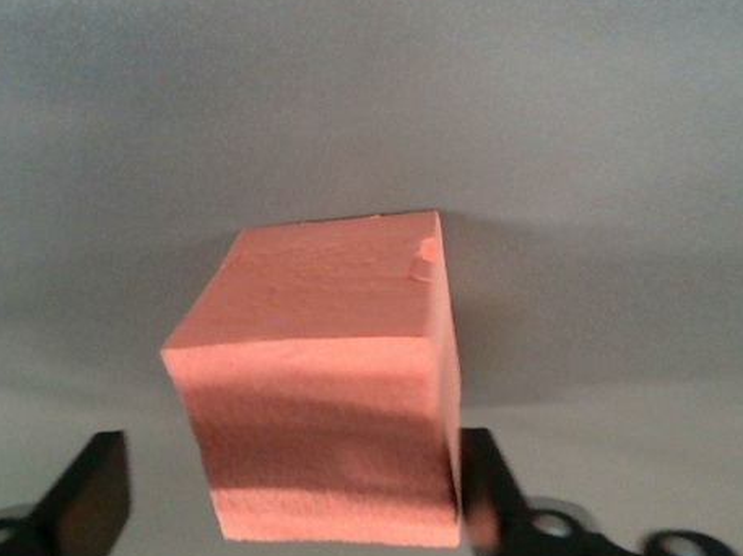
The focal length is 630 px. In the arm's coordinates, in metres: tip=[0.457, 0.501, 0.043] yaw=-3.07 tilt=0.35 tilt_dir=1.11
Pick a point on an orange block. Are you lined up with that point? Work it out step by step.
Orange block: at (324, 377)
Going straight down, the gripper lands at: (294, 446)
Gap right in the picture ≈ 0.013 m
Gap up in the picture ≈ 0.038 m
Picture right, in the arm's axes = (cos(yaw), sin(yaw)) = (cos(-3.07), sin(-3.07)) = (-0.997, -0.072)
Picture up, in the arm's axes = (-sin(yaw), cos(yaw)) = (0.072, -0.997)
Move = gap right × picture right + gap up × picture up = 0.013 × (-0.997, -0.072) + 0.038 × (0.072, -0.997) = (-0.010, -0.039) m
Target = tip + move = (0.457, 0.501) + (-0.010, -0.039) = (0.447, 0.462) m
Length of the move = √((-0.010)² + (-0.039)²) = 0.040 m
Lined up (within 0.02 m)? 0.040 ≥ 0.02, so no
